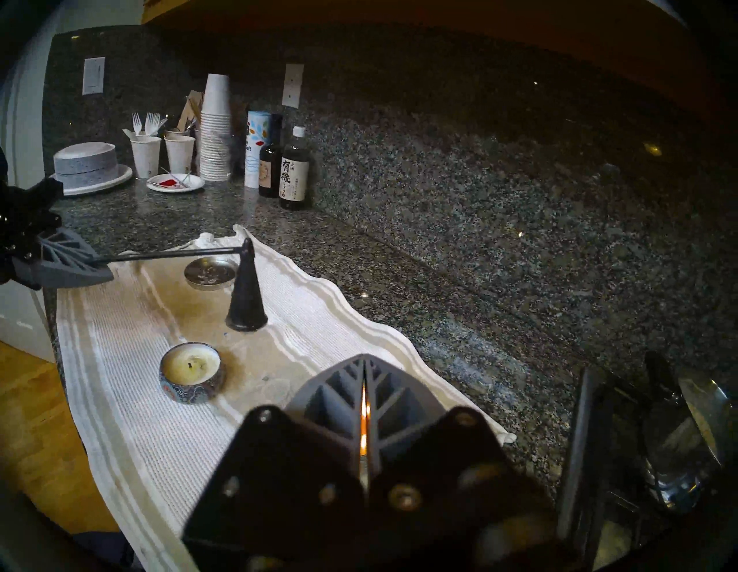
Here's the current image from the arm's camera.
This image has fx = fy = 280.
**Not the pixel distance, the real one: how far is the loose round lid @ (210, 272) from pixel (425, 122)?**
The distance is about 48.1 centimeters.

**Which has the lower depth value, pixel (419, 85) or the loose round lid @ (210, 272)?**
The loose round lid @ (210, 272) is in front.

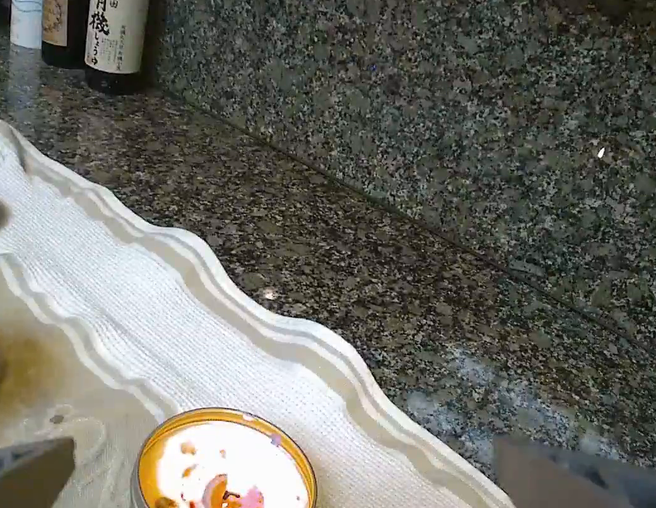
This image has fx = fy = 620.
**Not the pixel distance, the real one: how far is pixel (373, 63) from pixel (465, 348)?**
The distance is about 30.8 centimeters.

**Which has the lower depth value, pixel (373, 63) or pixel (63, 329)?**
Pixel (63, 329) is in front.

